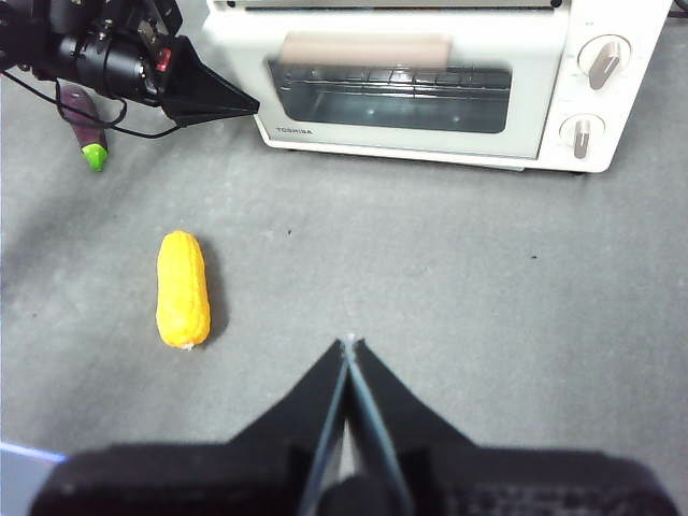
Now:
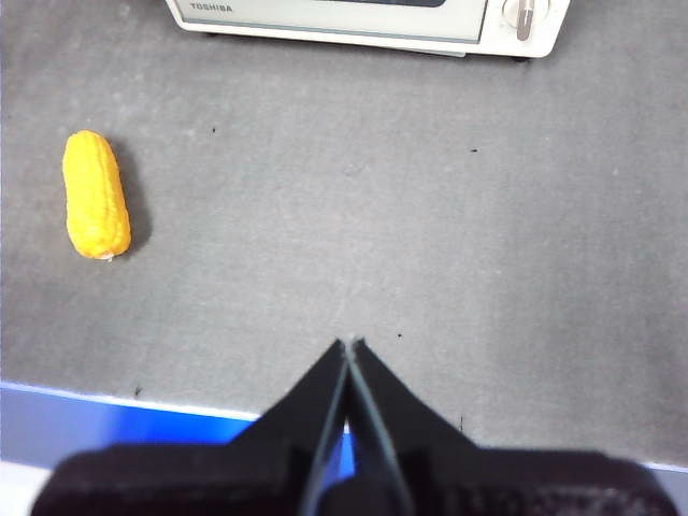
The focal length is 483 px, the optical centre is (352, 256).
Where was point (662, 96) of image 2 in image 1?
out of view
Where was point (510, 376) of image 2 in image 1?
hidden
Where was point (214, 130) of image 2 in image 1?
[290, 232]
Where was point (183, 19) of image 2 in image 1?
[269, 138]
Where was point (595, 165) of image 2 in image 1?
[658, 275]
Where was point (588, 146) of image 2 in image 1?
[650, 257]
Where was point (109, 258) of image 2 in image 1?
[189, 347]
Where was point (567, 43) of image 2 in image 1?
[623, 157]
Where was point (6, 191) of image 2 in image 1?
[105, 281]
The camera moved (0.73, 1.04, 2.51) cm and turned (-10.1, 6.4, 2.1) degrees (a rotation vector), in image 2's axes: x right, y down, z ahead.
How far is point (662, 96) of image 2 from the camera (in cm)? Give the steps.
In image 1: out of view, so can't triangulate
Depth: about 45.2 cm
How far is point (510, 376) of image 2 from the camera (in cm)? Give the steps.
In image 1: hidden, so can't triangulate
Depth: about 36.4 cm
